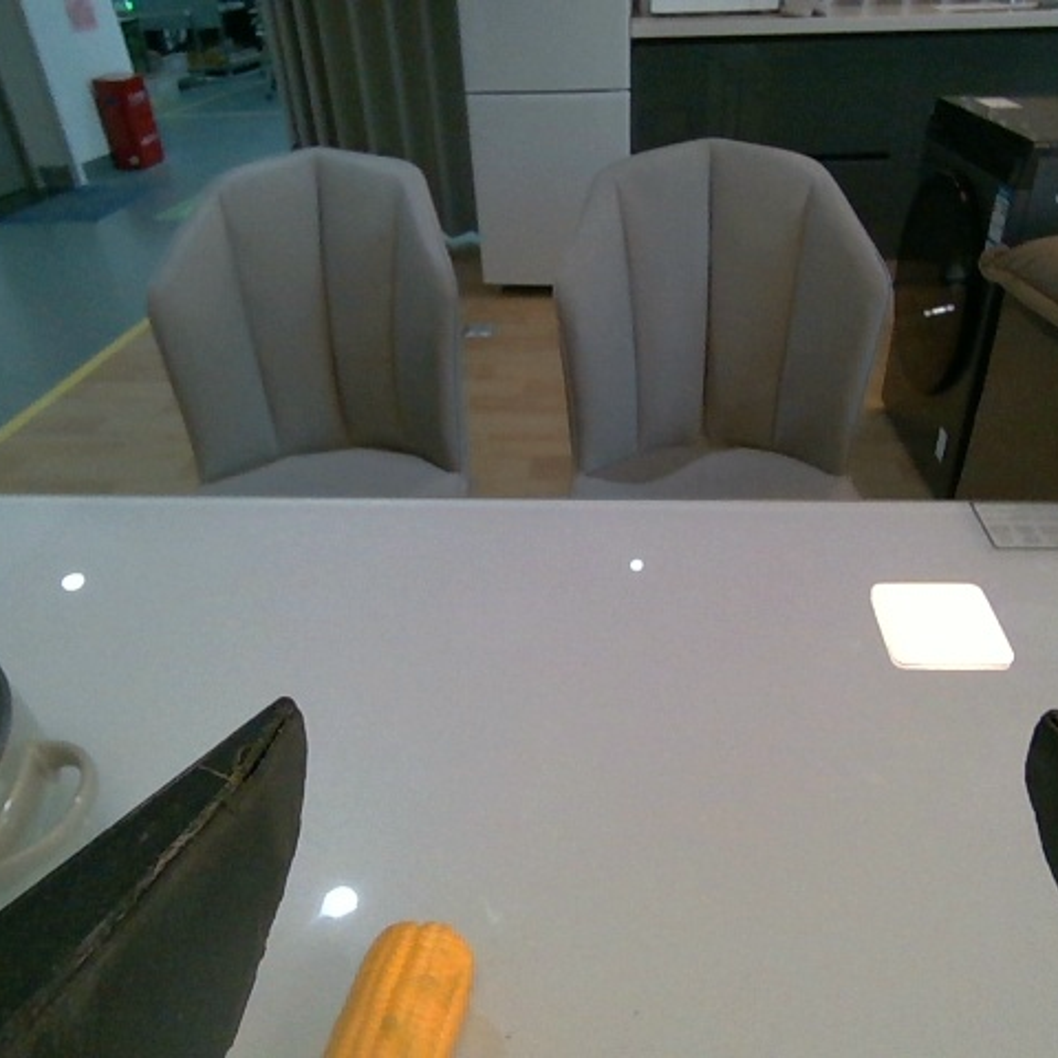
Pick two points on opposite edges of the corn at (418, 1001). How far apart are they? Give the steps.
Physical span: about 4.9 cm
Endpoints: (355, 981), (464, 1017)
Span in pixels = sqrt((464 - 355)^2 + (1017 - 981)^2) = 115 px
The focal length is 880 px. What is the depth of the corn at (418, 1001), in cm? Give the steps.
Distance = focal length * physical span / span in pixels = 880 * 4.9 / 115 = 37.5 cm
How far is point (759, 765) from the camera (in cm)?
54.7
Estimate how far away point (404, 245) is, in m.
1.18
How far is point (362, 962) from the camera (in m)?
0.39
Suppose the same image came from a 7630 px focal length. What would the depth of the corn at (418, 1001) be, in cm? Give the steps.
Distance = focal length * physical span / span in pixels = 7630 * 4.9 / 115 = 325.1 cm
